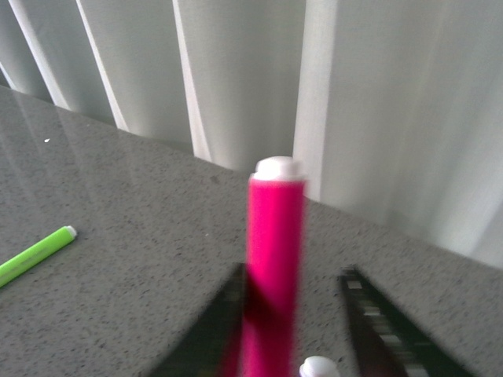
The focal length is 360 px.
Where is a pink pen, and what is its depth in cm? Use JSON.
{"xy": [277, 182], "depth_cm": 8.4}
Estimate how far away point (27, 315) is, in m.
0.280
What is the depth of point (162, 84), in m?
0.460
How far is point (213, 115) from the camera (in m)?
0.402
